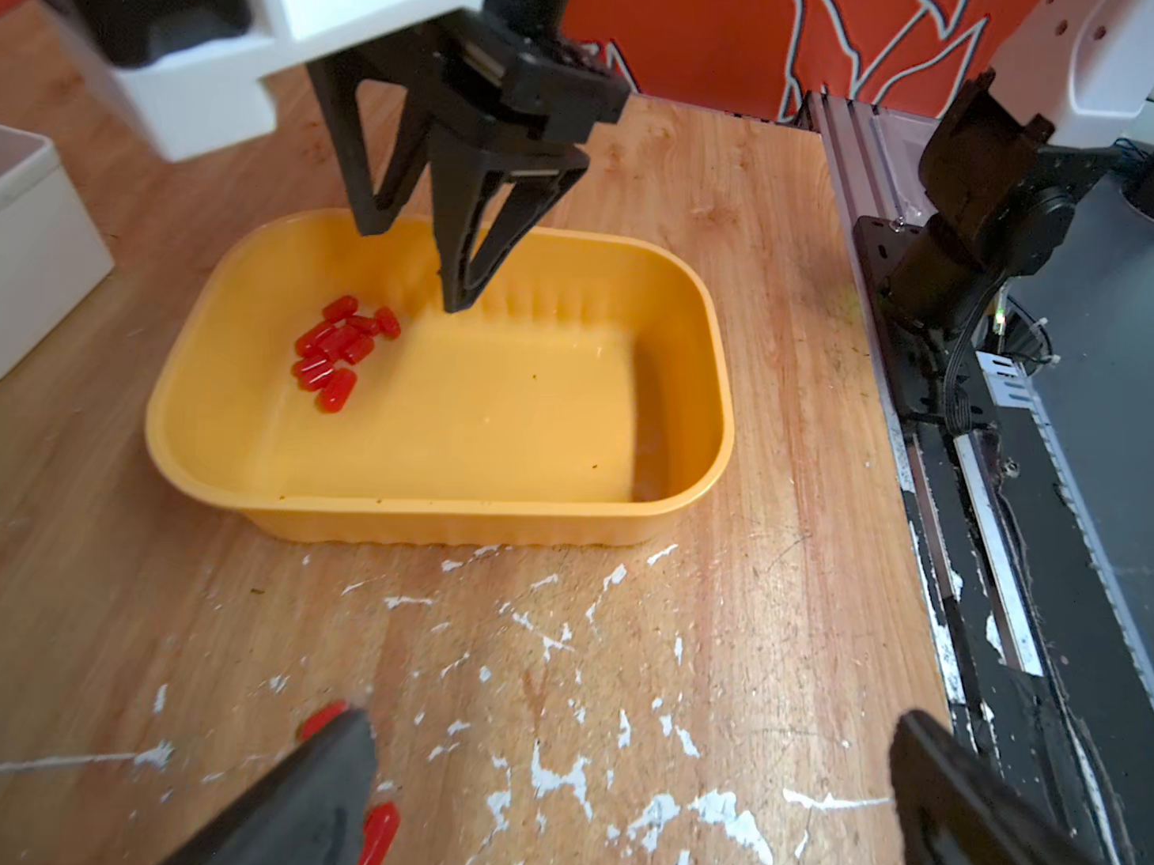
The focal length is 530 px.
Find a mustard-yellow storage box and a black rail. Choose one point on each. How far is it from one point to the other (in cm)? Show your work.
Mustard-yellow storage box: pixel (433, 525), depth ≈ 23.1 cm
Black rail: pixel (990, 550), depth ≈ 31.7 cm
Gap across the image ≈ 30.2 cm
Depth gap = 31.7 - 23.1 = 8.6 cm
Straight-line distance = √(gap across the image² + depth gap²) = √(30.2² + 8.6²) = 31.4 cm
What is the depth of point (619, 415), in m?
0.321
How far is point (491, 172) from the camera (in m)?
0.190
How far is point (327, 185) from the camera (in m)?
0.387
